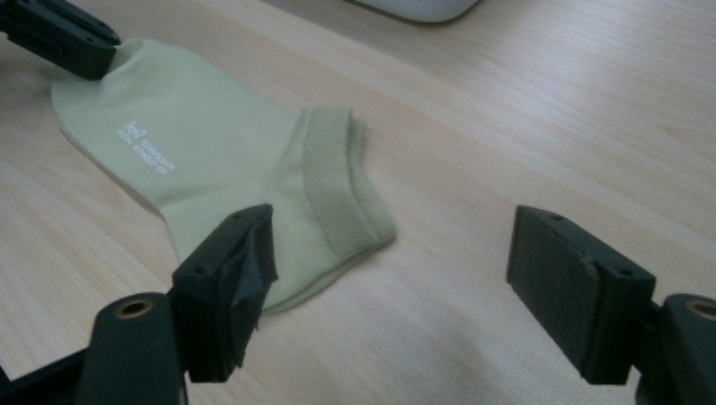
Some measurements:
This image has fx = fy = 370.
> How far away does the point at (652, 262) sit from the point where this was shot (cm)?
The camera is 14.3 cm from the point at (652, 262).
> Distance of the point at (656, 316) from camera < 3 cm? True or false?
False
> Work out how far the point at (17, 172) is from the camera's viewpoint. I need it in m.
0.184 m.
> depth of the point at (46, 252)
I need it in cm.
Roughly 15.8 cm from the viewpoint.
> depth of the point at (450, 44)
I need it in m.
About 0.222 m.
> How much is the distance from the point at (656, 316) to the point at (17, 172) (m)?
Roughly 0.257 m.
